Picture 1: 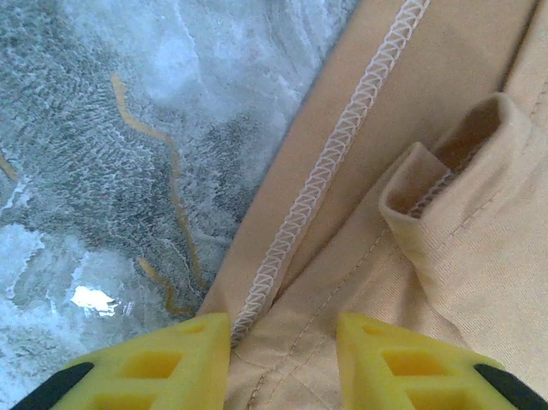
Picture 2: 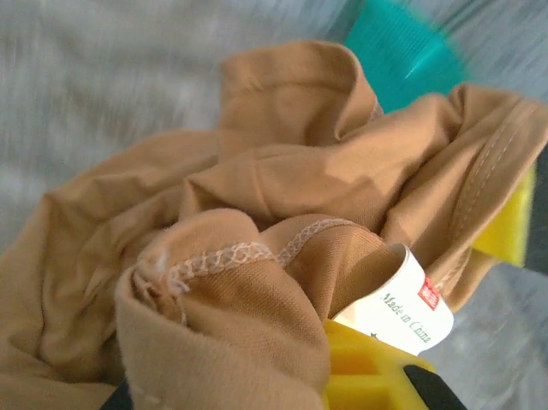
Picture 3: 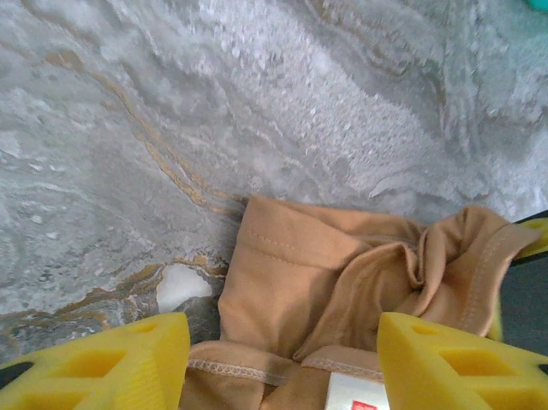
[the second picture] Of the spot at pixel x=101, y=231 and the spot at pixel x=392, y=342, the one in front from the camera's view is the spot at pixel x=392, y=342.
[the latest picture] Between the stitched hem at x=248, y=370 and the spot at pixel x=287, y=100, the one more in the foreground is the stitched hem at x=248, y=370.
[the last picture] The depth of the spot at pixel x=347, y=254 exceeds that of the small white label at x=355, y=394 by 39 millimeters.
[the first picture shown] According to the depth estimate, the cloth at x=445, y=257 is 79 millimeters from the camera.
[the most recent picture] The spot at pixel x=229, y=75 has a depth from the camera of 144 millimeters.
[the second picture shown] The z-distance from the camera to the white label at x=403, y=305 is 83 millimeters.
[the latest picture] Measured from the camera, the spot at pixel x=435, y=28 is 219 millimeters away.
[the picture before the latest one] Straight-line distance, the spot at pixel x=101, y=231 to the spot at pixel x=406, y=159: 172 millimeters.
